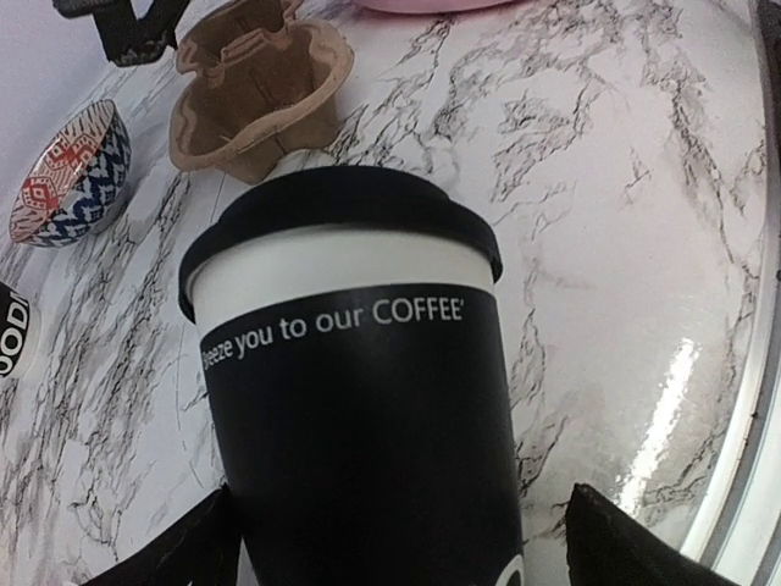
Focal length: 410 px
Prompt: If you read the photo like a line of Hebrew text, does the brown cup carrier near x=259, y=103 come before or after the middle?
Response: After

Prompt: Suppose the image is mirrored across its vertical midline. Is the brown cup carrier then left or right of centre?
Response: Right

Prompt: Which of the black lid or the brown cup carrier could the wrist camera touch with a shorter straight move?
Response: The black lid

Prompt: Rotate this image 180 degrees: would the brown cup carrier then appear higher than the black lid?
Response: No

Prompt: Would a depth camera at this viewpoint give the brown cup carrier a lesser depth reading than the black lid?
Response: No

